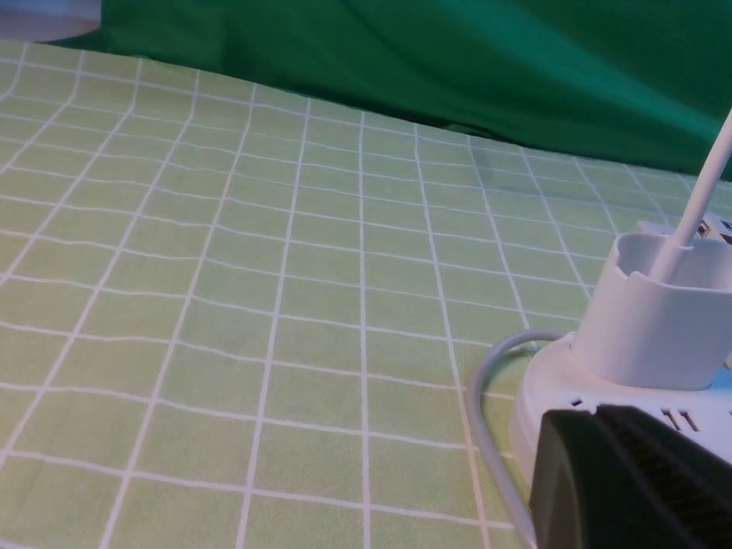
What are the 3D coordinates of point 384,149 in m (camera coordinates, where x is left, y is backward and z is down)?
(-0.016, -0.617, -0.110)

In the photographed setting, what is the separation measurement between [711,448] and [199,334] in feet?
0.812

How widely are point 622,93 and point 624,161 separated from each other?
6.2cm

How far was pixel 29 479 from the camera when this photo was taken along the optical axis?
0.280m

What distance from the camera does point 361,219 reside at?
0.505 meters

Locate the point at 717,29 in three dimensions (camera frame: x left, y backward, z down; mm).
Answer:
(-296, -617, -207)

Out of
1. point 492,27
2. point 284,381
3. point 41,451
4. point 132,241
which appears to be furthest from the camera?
point 492,27

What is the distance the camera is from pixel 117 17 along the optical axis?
691mm

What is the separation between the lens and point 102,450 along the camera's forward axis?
297 millimetres

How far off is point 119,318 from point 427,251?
21.0cm

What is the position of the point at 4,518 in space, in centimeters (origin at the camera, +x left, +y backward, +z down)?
(13.9, -26.4, 9.4)

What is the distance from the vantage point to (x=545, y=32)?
2.086 ft

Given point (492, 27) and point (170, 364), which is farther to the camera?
point (492, 27)

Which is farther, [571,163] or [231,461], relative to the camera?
[571,163]

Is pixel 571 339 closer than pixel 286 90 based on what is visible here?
Yes

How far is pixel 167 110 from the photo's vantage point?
2.013 feet

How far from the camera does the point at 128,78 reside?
2.152 ft

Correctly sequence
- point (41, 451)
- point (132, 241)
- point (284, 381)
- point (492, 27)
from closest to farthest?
point (41, 451) < point (284, 381) < point (132, 241) < point (492, 27)

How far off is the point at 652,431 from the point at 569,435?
1.4 centimetres

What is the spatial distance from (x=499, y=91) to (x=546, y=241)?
20.1 cm

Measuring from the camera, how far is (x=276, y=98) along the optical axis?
0.673 metres

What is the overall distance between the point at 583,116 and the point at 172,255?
41.8cm

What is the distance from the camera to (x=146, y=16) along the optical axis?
2.238 ft
